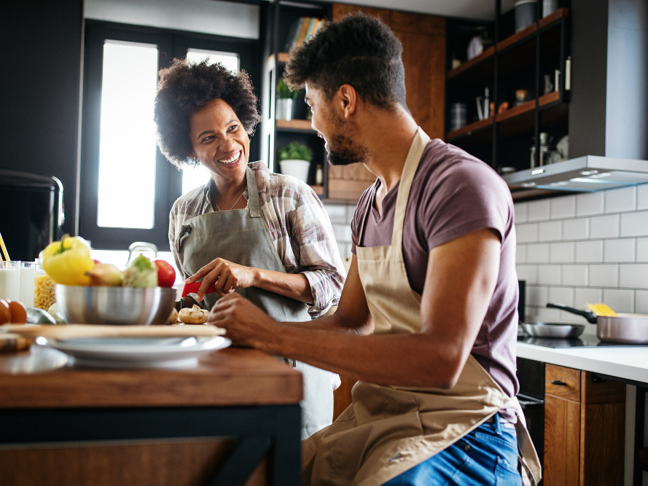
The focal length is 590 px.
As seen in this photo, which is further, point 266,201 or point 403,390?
point 266,201

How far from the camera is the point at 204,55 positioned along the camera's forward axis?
3807mm

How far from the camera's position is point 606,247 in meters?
2.78

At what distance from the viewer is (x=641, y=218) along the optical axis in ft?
8.57

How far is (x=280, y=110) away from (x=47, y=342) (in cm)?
271

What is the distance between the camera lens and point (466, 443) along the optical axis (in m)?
1.05

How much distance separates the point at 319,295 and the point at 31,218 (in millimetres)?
1735

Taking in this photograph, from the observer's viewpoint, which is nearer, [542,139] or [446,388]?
[446,388]

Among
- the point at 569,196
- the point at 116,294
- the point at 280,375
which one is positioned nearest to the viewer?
the point at 280,375

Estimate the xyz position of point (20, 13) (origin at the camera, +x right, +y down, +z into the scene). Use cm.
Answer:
(-148, -112, 286)

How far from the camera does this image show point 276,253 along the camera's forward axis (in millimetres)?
1770

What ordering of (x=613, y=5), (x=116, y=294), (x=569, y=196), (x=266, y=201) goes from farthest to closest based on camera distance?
(x=569, y=196)
(x=613, y=5)
(x=266, y=201)
(x=116, y=294)

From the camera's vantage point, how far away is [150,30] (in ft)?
12.0

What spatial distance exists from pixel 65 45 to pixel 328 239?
199 centimetres

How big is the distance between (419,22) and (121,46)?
185 centimetres

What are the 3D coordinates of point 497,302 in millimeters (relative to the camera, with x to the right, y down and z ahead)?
(322, 110, 1101)

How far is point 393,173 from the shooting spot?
1297 millimetres

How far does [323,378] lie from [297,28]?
7.69 ft

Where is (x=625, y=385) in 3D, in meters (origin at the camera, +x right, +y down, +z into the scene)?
(1.05, 0.50, 2.07)

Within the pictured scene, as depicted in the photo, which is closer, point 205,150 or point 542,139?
point 205,150

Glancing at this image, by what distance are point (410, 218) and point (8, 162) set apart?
2.38 metres

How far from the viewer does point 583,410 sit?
2051 mm

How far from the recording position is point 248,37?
3.82 meters
